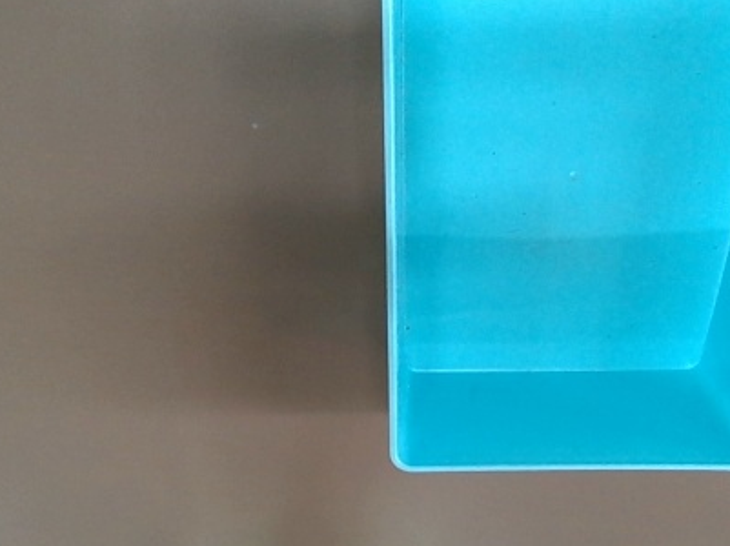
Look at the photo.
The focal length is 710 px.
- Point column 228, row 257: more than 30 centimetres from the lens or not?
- Yes.
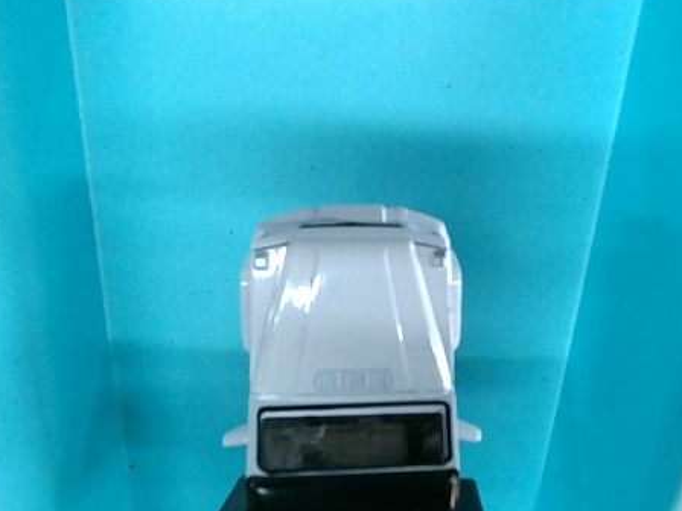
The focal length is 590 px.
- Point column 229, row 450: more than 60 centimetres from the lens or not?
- No.
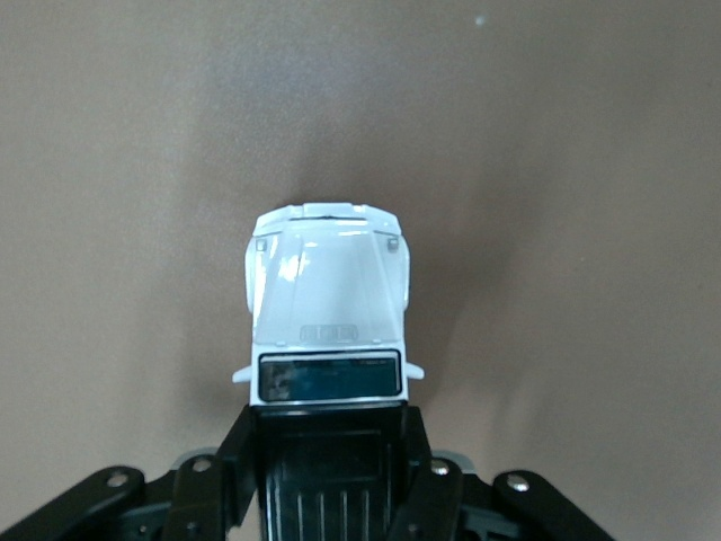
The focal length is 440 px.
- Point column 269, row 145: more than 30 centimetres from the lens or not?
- No.
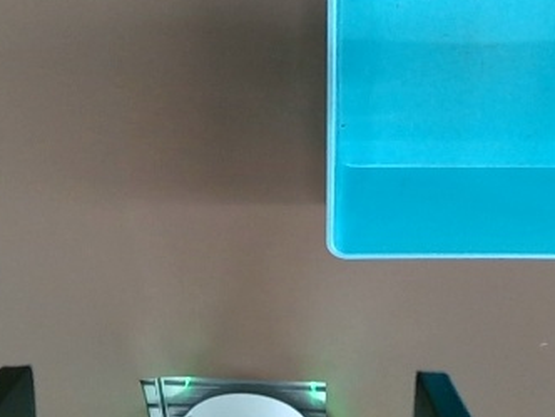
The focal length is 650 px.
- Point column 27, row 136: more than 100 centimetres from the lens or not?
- No.
